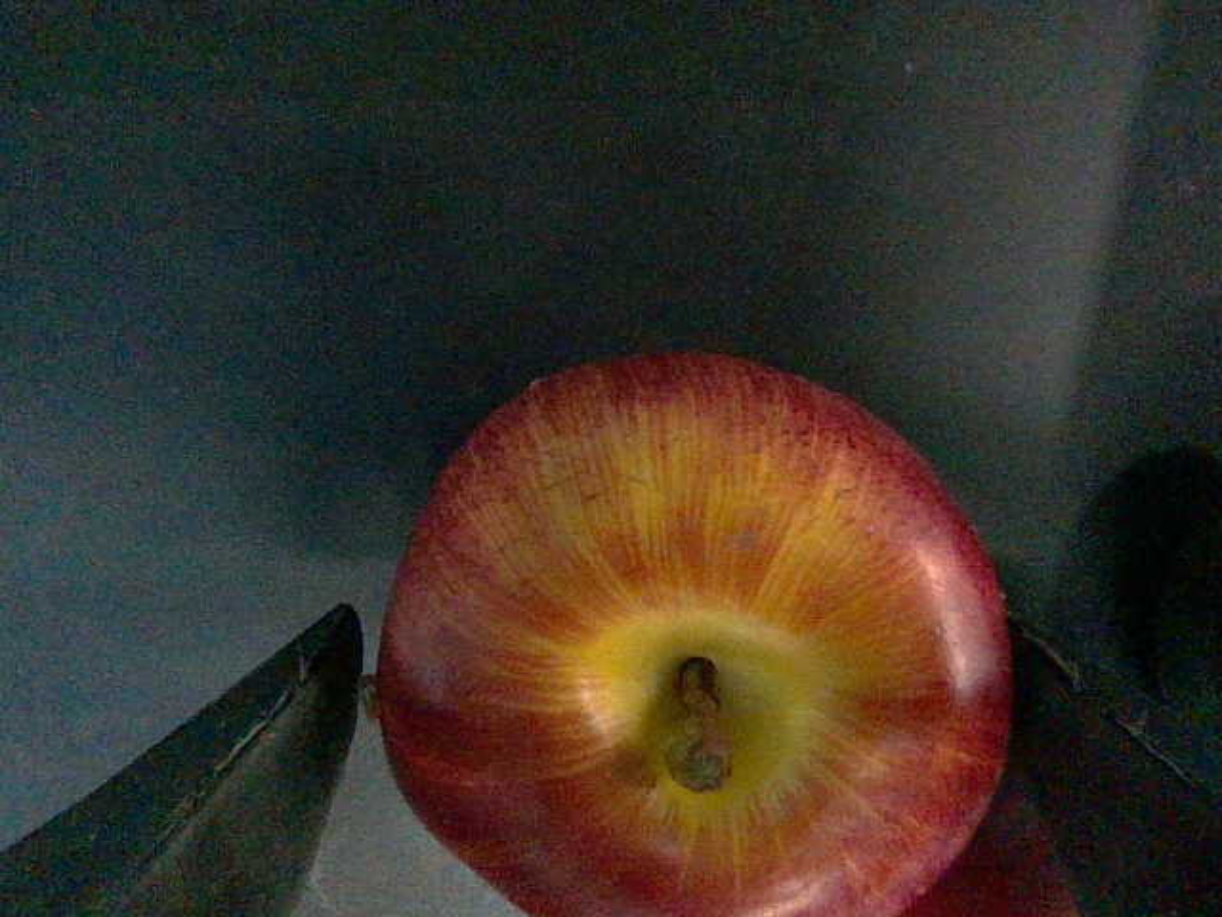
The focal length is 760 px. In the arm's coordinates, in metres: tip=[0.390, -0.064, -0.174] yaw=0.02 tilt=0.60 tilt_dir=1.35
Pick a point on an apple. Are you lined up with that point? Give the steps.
Apple: pixel (697, 650)
Spot straight below the gripper: (671, 638)
Gap right in the image ≈ -0.002 m
Gap up in the image ≈ 0.001 m
Image right, in the arm's axes = (cos(yaw), sin(yaw)) = (cos(0.02), sin(0.02)) = (1.000, 0.020)
Image up, in the arm's axes = (-sin(yaw), cos(yaw)) = (-0.020, 1.000)
Move = gap right · image right + gap up · image up = -0.002 · (1.000, 0.020) + 0.001 · (-0.020, 1.000) = (-0.002, 0.001) m
Goal = tip + move = (0.390, -0.064) + (-0.002, 0.001) = (0.388, -0.063) m
Distance to move = √((-0.002)² + 0.001²) = 0.002 m
Lined up (within 0.02 m)? 0.002 < 0.02, so yes
